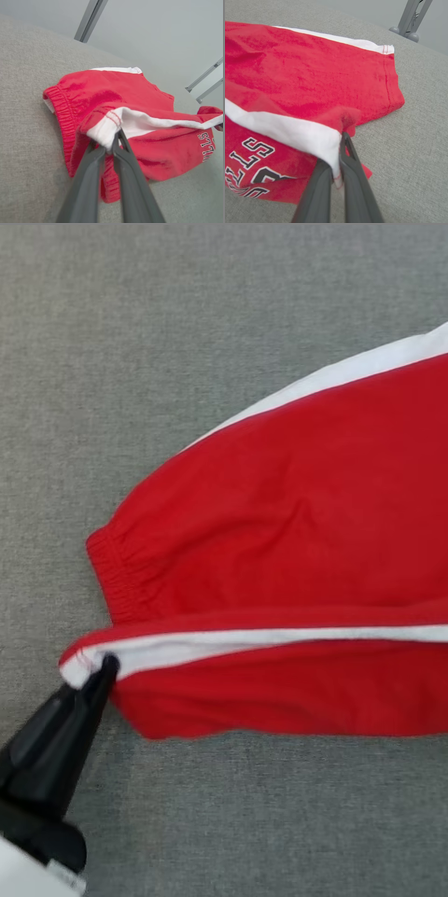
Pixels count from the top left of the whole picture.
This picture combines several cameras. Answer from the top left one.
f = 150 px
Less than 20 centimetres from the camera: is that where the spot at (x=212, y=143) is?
no

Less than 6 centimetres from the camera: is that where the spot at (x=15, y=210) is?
no

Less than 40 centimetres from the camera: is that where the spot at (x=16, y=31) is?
yes

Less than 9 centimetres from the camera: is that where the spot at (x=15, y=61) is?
no

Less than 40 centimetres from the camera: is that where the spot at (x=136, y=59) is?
no

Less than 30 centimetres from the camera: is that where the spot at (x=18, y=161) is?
yes

